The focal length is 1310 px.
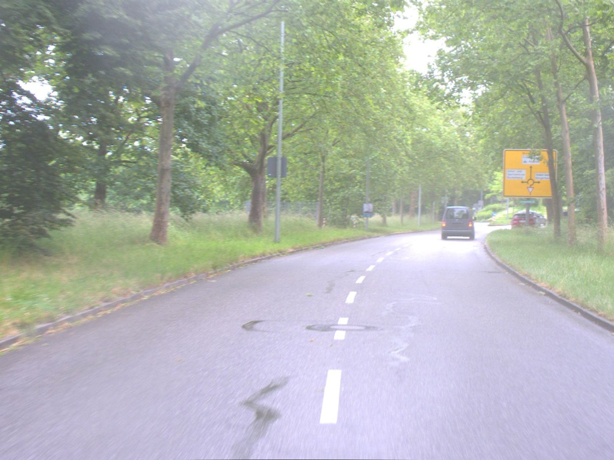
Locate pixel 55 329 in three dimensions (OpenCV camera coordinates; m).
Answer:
(-3.00, 1.19, 15.69)

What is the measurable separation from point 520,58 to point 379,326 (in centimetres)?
3286

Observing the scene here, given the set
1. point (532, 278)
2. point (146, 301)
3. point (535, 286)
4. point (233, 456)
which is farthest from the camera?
point (532, 278)

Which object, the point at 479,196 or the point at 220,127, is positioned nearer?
the point at 220,127

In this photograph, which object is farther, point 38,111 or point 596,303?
point 38,111

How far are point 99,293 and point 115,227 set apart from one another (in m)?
16.0

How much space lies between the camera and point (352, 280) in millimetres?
25516

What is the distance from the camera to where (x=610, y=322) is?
18510mm

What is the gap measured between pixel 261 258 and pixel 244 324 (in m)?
20.2

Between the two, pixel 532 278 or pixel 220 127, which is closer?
pixel 532 278

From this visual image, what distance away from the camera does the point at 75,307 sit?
57.0 ft

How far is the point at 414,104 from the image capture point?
7102 centimetres

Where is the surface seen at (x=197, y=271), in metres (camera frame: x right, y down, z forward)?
(-2.25, 0.86, 27.11)

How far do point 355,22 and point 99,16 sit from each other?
564 inches

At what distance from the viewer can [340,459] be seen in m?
7.74

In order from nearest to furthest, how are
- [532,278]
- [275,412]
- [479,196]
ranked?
[275,412], [532,278], [479,196]

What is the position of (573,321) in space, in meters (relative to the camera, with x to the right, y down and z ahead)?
(3.75, 1.28, 18.50)

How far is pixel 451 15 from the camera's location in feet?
129

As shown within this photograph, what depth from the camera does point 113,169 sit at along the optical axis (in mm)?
46302

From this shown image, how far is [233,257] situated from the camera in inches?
1280

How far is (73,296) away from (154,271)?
218 inches

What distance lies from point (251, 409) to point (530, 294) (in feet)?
48.1

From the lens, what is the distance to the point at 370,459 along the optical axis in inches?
307
